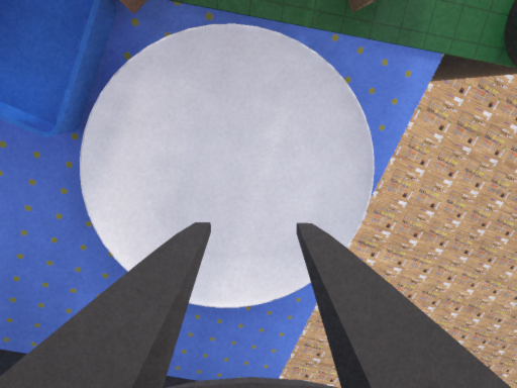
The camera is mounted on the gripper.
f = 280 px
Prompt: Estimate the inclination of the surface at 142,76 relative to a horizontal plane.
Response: Roughly 21 deg.

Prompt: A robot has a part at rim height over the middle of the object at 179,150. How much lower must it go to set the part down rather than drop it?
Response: Roughly 18 mm.

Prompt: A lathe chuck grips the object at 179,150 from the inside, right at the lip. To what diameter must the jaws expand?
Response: Roughly 274 mm.

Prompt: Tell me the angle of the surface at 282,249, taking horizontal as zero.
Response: Roughly 11 deg.

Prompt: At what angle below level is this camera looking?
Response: Roughly 70 deg.

